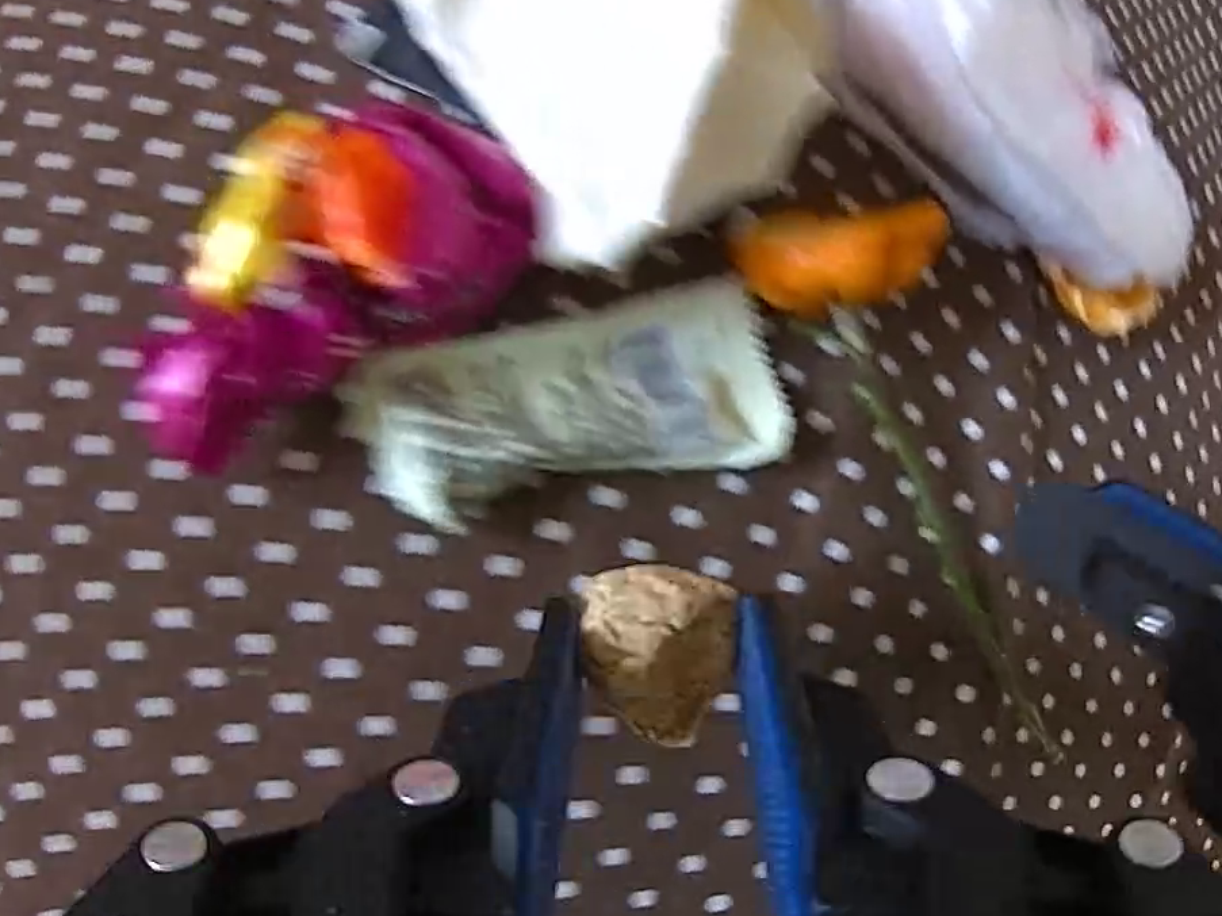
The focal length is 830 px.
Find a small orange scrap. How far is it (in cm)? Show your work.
Position in the image: (808, 263)
Opposite edges: (738, 270), (938, 252)
Span in the image = √((938 - 738)² + (270 - 252)²) = 201 px
True span ≈ 4.0 cm
Distance = focal length · true span / span in the image = 830 · 4.0 / 201 = 16.5 cm
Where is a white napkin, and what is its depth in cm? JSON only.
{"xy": [628, 18], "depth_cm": 11.1}
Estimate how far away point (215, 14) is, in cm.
14.2
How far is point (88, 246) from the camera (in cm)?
12.7
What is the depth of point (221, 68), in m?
0.141
